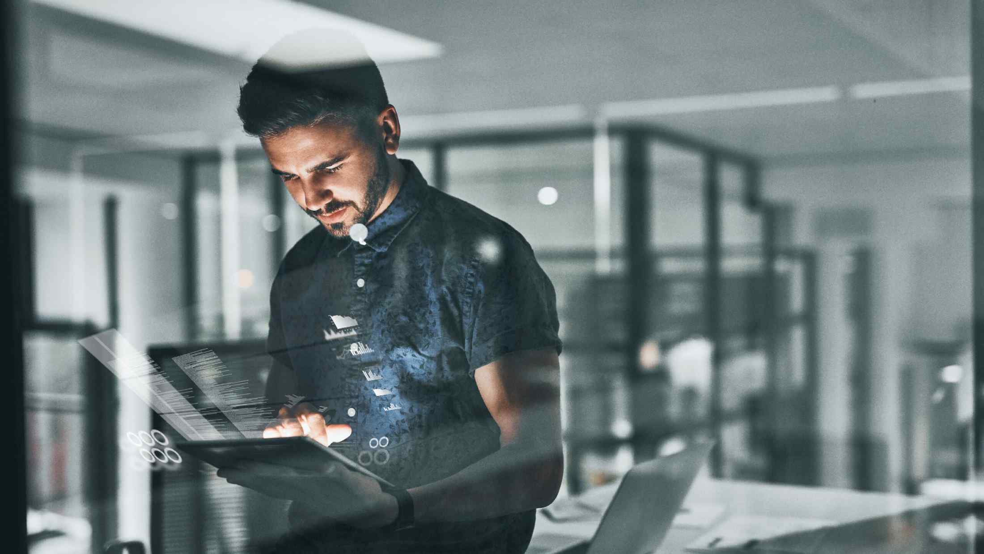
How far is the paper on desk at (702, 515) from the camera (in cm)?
151.2
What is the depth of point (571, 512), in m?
1.540
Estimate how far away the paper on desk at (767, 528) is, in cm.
150.0
